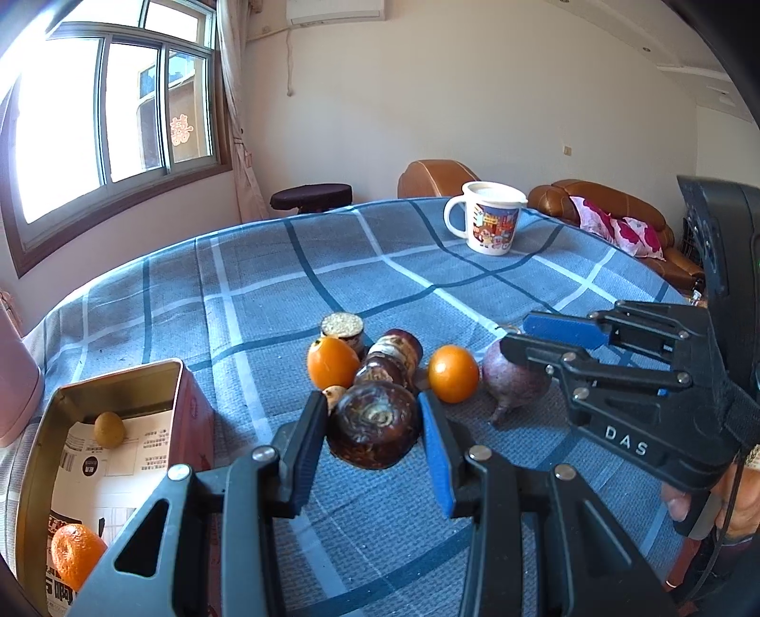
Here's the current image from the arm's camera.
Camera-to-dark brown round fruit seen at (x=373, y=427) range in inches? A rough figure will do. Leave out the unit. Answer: 4
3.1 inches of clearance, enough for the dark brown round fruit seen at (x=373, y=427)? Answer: yes
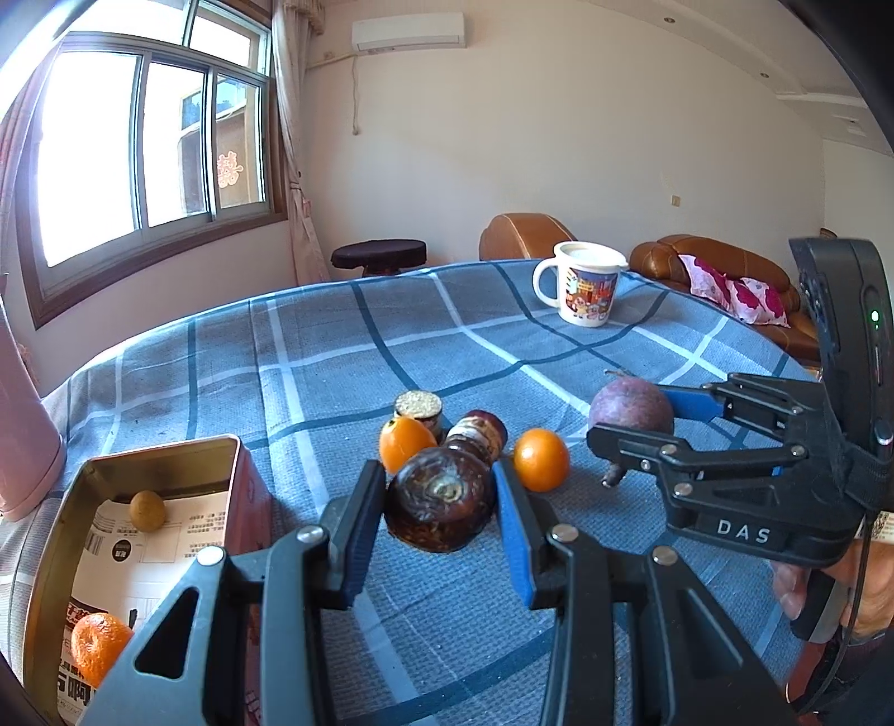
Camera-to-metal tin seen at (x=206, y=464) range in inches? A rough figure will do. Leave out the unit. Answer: 7
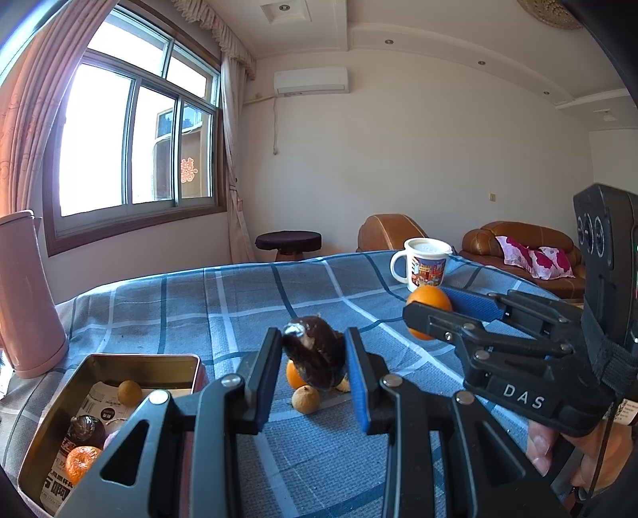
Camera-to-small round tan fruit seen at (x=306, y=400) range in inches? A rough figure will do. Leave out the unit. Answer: 7
